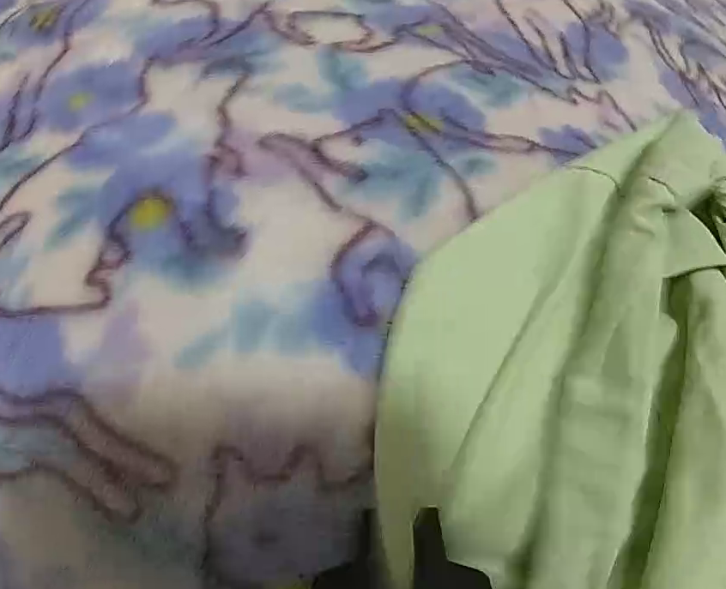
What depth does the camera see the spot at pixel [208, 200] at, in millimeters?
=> 136
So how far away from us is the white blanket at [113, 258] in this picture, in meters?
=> 0.124
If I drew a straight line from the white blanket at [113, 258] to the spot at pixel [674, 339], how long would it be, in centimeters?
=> 15.2
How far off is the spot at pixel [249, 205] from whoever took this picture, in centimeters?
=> 13.6
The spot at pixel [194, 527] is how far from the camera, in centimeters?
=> 9.6
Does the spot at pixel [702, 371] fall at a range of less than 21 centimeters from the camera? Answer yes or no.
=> yes
